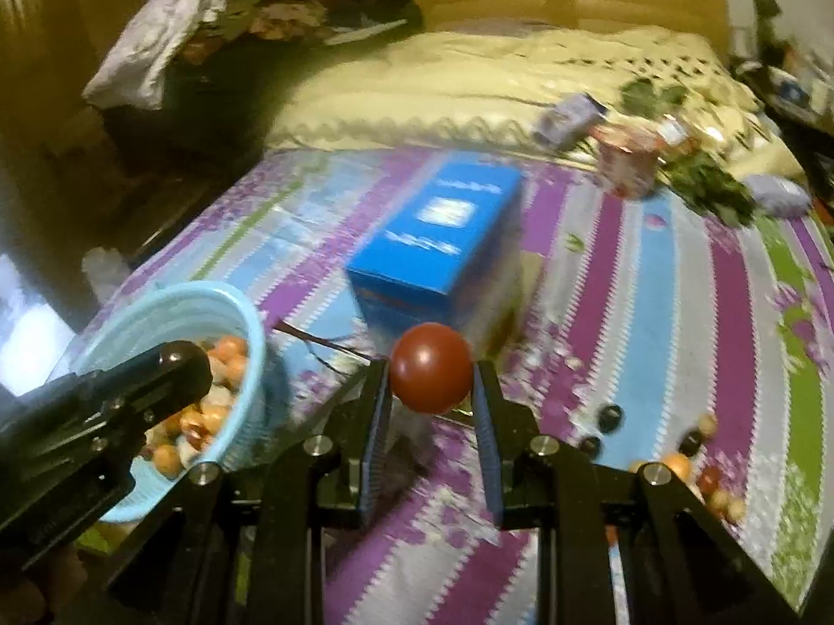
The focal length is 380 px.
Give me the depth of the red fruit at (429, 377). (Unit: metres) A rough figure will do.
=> around 0.11 m
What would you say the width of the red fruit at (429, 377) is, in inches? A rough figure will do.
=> around 1 in
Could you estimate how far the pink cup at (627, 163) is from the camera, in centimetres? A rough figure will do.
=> around 53 cm
